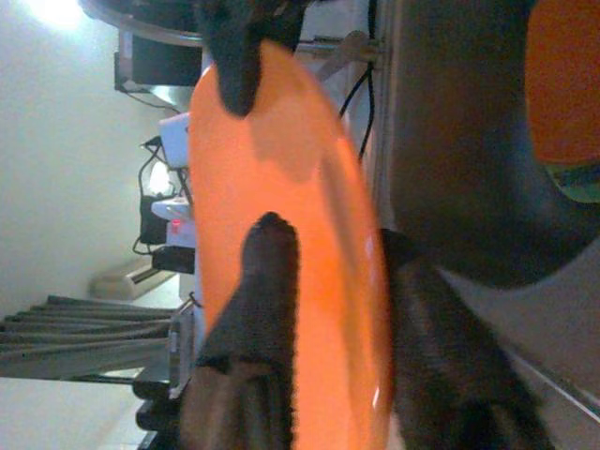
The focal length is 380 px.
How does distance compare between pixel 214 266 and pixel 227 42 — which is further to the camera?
pixel 214 266

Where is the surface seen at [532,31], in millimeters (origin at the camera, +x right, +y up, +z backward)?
(221, 186, -361)

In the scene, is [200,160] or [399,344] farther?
[200,160]

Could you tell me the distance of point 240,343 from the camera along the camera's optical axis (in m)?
0.062

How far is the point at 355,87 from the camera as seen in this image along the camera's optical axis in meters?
0.502

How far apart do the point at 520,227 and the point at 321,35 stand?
0.363 metres

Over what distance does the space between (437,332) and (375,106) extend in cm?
47.4

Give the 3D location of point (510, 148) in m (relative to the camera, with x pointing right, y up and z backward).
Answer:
(0.226, 0.083, -0.411)

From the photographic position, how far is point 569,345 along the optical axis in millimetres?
133

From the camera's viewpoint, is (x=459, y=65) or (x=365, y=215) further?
(x=459, y=65)

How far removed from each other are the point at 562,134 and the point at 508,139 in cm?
10.2

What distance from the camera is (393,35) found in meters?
0.434

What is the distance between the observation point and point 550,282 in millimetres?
147

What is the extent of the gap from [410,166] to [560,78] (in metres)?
0.158

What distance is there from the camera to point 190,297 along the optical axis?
0.552 meters

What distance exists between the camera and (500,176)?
0.406 metres

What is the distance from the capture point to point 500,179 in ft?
1.330
